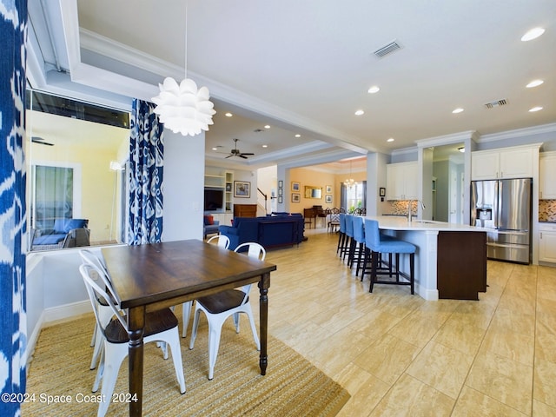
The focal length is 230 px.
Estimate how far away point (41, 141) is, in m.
2.518
